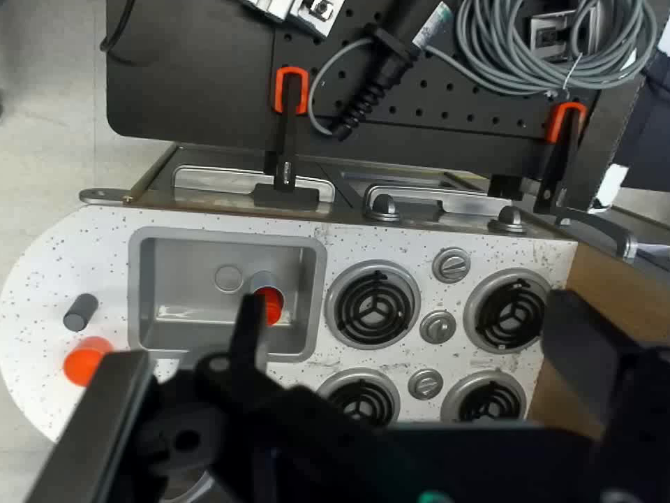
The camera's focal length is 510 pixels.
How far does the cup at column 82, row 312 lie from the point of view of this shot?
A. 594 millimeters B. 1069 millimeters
A. 594 millimeters
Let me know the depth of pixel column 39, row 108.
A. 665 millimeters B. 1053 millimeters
B. 1053 millimeters
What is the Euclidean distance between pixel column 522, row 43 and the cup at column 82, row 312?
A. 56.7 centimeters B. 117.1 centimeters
A. 56.7 centimeters
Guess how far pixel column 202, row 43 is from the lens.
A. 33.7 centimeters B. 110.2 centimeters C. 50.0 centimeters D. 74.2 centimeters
C. 50.0 centimeters
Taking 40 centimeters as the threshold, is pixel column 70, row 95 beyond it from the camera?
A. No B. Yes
B. Yes
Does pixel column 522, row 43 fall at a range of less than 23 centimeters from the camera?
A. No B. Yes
A. No
